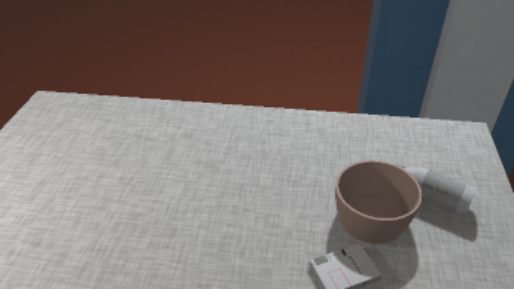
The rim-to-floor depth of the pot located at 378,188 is 62 millimetres.
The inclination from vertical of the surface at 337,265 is 90°.
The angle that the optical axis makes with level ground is 39°.
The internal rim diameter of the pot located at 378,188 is 117 millimetres.
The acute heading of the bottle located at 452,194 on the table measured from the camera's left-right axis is 35°.
